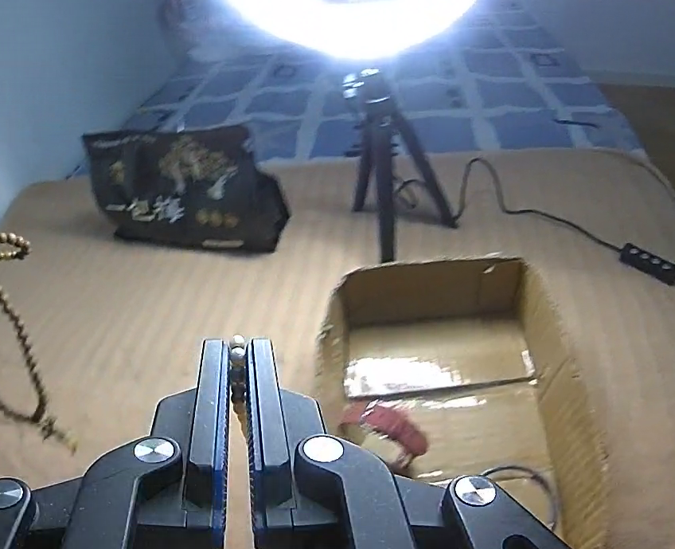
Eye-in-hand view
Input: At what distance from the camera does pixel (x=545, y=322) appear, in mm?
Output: 355
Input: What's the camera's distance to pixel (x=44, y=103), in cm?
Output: 72.4
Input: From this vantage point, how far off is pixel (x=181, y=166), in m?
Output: 0.502
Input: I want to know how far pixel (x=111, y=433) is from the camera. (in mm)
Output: 374
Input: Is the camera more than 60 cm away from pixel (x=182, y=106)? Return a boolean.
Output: True
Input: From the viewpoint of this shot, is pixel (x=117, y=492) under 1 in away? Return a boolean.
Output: False
